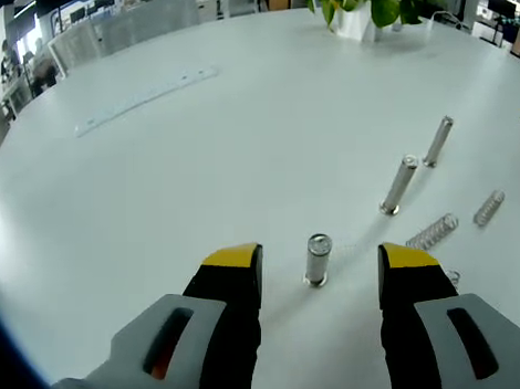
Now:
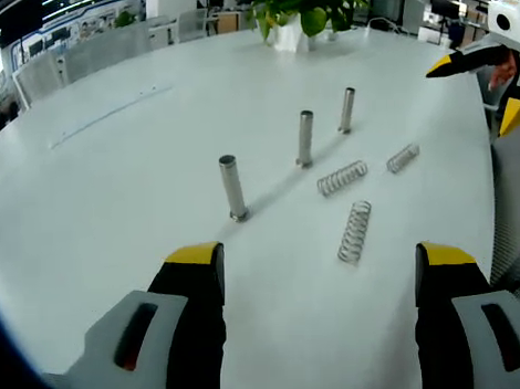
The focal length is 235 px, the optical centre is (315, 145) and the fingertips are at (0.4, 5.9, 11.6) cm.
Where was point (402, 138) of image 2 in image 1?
[484, 182]
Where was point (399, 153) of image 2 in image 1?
[487, 203]
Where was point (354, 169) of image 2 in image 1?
[443, 222]
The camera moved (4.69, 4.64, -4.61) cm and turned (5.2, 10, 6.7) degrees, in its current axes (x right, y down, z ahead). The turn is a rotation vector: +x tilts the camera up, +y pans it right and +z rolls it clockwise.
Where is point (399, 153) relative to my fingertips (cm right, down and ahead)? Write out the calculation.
Same point in image 1: (487, 203)
Lens distortion: too large to triangulate
Estimated depth ≈ 24.5 cm
Right of the camera ≈ 9.3 cm
Down from the camera ≈ 0.8 cm
From the fingertips = (right, down, depth) − fingertips = (9.3, 0.8, 24.5) − (0.4, 5.9, 11.6) = (8.9, -5.1, 12.9) cm
Between the fingers? no
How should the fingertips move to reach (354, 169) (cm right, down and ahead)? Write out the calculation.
Same point in image 1: (443, 222)
Lens distortion: too large to triangulate
Estimated depth ≈ 22.5 cm
Right of the camera = (x − centre x) × depth / focal length = (354 − 315) × 22.5 / 235 = 3.7 cm
Down from the camera = (y − centre y) × depth / focal length = (169 − 145) × 22.5 / 235 = 2.3 cm
From the fingertips = (right, down, depth) − fingertips = (3.7, 2.3, 22.5) − (0.4, 5.9, 11.6) = (3.3, -3.6, 10.9) cm
Between the fingers? no
